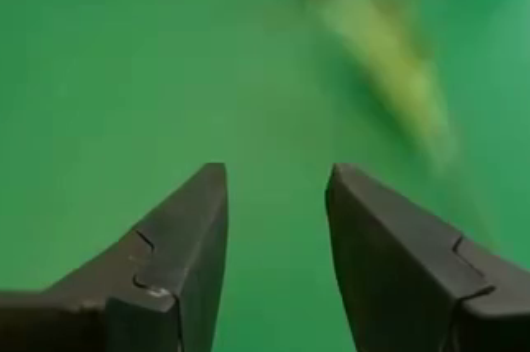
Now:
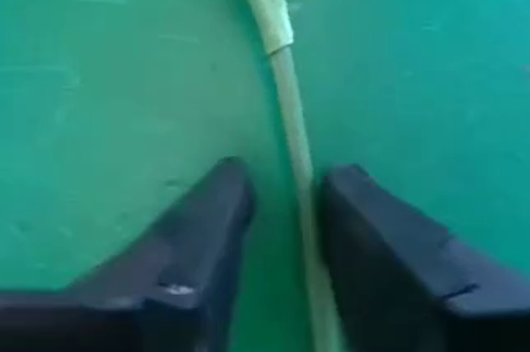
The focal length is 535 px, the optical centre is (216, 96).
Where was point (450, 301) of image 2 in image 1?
on the gripper
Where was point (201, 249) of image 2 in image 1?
on the gripper
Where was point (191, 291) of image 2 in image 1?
on the gripper
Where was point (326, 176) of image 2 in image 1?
on the gripper
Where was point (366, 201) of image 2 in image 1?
on the gripper
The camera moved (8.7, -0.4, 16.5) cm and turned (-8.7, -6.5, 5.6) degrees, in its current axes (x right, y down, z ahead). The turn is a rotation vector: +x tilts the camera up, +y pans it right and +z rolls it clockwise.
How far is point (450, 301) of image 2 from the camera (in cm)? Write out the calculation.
Same point in image 1: it moves with the camera, so can't triangulate
Estimated depth ~ 5.3 cm
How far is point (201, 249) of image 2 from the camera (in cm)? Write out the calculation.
Same point in image 1: it moves with the camera, so can't triangulate
Estimated depth ~ 6.8 cm
